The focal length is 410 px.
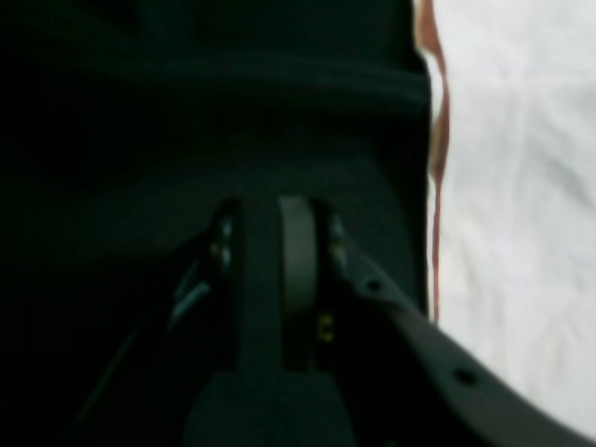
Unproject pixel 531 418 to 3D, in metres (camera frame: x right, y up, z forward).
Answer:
(0.032, -0.027, 0.057)

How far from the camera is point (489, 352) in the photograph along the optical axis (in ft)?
0.475

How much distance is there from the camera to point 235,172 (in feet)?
0.558

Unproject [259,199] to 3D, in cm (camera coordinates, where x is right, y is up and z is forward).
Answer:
(-1.6, 1.0, 16.7)

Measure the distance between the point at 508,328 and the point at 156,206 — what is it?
0.471 feet

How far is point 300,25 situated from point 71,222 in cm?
13.2

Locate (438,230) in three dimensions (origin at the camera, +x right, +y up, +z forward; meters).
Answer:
(0.051, -0.003, 0.154)

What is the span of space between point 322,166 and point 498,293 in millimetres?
80

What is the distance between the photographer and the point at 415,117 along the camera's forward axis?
165 mm

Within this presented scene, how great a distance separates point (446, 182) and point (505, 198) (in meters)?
0.021

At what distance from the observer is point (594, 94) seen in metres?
0.158

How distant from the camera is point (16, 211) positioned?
7.01 inches

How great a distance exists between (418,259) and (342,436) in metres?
0.071

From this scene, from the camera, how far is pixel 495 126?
6.23 inches

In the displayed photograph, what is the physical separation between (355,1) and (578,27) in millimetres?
85

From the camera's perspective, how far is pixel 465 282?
0.150 m

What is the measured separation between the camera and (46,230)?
175mm

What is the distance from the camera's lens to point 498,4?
6.62 inches
